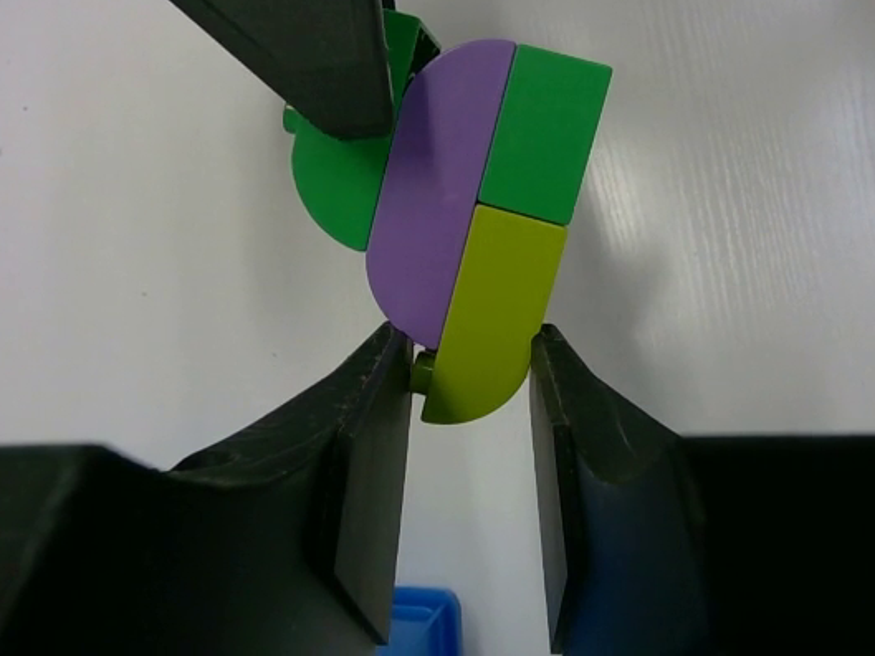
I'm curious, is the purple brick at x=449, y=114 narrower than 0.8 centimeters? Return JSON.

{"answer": false}

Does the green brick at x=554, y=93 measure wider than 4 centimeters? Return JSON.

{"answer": false}

